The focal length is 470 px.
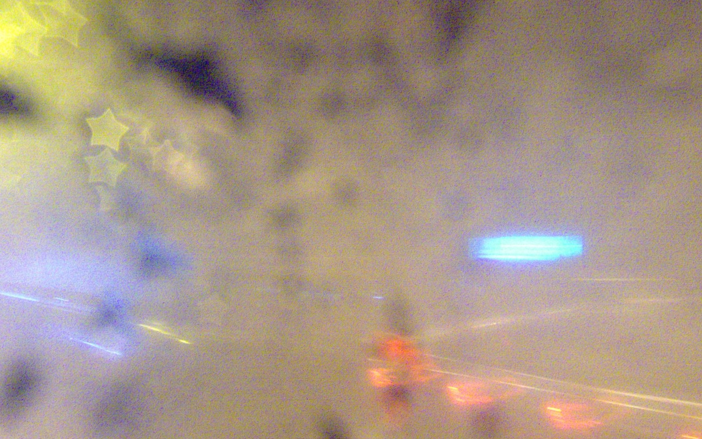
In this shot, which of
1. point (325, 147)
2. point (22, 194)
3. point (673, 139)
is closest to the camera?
point (673, 139)

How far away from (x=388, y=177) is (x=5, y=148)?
44.6 ft

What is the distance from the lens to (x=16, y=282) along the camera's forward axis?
1795 centimetres

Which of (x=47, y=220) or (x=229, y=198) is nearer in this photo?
(x=229, y=198)

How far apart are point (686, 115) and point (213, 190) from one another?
27.3ft

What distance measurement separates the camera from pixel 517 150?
247 inches

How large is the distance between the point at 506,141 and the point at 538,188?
2.37 ft

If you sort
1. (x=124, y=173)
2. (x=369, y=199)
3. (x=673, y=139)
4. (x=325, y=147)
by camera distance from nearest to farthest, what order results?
(x=673, y=139), (x=369, y=199), (x=325, y=147), (x=124, y=173)

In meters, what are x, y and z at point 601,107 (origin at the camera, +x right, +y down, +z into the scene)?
(2.88, -1.25, 5.67)

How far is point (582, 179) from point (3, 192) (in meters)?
21.9

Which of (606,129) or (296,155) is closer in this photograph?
(606,129)

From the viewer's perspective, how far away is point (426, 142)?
7.06 m

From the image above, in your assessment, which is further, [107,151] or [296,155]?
[107,151]

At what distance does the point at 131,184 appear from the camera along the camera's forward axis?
12.4 m

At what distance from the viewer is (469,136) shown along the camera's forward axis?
663 centimetres

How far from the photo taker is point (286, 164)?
886 centimetres

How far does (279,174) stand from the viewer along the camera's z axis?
8931mm

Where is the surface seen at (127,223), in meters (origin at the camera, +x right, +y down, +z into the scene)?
(-6.27, 0.10, 12.69)

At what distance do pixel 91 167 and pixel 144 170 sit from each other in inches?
114

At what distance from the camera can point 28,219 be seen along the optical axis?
1766cm

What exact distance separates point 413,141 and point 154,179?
751cm

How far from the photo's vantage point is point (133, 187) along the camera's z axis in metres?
12.4

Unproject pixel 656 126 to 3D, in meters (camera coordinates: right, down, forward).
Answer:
(3.30, -0.97, 5.35)
